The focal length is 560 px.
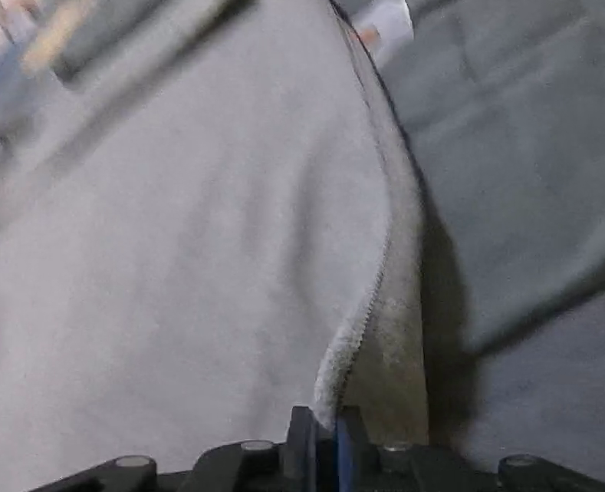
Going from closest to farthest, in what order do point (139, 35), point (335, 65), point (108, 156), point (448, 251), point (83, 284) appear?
1. point (448, 251)
2. point (335, 65)
3. point (83, 284)
4. point (108, 156)
5. point (139, 35)

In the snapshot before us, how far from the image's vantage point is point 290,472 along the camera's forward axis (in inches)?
3.77

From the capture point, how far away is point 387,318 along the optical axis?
15.5 cm

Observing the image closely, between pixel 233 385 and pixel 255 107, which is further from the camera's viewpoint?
pixel 255 107

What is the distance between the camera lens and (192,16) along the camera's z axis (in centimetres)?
43.3

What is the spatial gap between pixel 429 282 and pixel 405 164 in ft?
0.16

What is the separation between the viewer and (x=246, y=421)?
0.21 metres

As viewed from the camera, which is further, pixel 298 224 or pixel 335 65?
pixel 335 65

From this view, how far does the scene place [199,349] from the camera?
242mm

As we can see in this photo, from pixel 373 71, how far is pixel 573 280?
146 millimetres

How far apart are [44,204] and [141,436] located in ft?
0.99

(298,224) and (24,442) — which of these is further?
(24,442)

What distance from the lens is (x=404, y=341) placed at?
15.7 centimetres

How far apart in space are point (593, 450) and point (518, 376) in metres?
0.03

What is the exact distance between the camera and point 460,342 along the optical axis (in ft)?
0.59

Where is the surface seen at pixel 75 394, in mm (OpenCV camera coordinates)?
(-126, 80, 290)

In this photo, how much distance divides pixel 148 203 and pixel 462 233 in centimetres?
20.7

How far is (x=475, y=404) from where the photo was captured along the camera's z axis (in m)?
0.17

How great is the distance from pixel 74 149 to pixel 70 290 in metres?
0.18

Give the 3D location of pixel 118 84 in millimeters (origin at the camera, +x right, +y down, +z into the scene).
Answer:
(-166, -147, 484)

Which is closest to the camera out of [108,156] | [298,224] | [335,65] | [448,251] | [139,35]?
[448,251]

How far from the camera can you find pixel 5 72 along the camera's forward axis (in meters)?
1.30

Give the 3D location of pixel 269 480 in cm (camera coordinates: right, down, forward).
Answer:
(-0.6, 4.0, 9.3)
